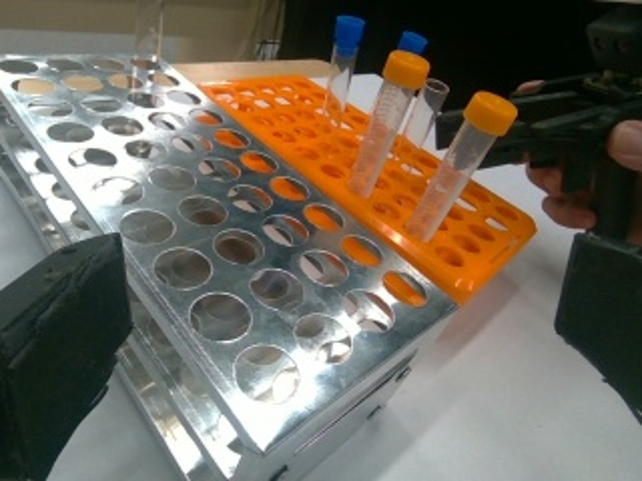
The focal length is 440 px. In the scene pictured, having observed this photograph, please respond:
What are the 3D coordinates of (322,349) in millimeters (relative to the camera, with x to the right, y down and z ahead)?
(0, 34, 135)

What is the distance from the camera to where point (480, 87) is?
1.15m

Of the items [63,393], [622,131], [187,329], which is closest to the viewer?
[63,393]

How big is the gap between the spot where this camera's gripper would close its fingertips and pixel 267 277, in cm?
4.6

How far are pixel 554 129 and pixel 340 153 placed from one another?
12.9 cm

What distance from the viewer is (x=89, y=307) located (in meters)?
0.07

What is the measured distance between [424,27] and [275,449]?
1.33 meters

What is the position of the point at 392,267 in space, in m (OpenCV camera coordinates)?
(0.029, 0.011, 0.180)

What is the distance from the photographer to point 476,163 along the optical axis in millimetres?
214

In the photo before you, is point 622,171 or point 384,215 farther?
point 622,171

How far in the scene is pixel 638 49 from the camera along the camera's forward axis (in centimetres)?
24.0

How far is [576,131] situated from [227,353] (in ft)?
0.75

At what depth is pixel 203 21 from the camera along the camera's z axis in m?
1.61

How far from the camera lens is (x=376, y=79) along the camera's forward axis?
62.7 centimetres

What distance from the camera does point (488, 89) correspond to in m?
1.14

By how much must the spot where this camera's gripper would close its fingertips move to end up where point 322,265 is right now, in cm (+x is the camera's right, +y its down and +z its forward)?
(-0.3, 0.8, 5.4)

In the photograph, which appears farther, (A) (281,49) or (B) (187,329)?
(A) (281,49)

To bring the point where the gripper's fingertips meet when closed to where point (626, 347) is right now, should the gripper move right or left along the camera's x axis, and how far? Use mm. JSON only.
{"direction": "right", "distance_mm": 51}

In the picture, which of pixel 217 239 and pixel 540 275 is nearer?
pixel 217 239

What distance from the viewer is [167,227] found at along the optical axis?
15.5 centimetres

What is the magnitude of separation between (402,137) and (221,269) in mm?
247

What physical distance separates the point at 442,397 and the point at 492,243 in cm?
9.8

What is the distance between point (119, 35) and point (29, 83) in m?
1.50

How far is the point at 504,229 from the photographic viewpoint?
0.29m

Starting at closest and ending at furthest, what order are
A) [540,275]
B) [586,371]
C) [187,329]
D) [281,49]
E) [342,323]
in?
[187,329], [342,323], [586,371], [540,275], [281,49]

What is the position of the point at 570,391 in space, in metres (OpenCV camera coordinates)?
(0.146, 0.089, 0.262)

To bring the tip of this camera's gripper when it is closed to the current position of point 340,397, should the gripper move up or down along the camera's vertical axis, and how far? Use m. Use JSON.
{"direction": "down", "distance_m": 0.043}
